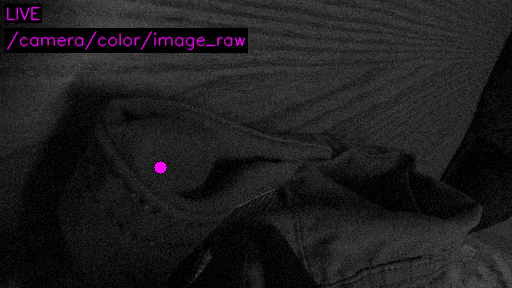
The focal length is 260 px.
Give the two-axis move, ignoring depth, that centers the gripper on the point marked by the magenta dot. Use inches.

Correction is 0.8 inches to the left and 1.6 inches up.

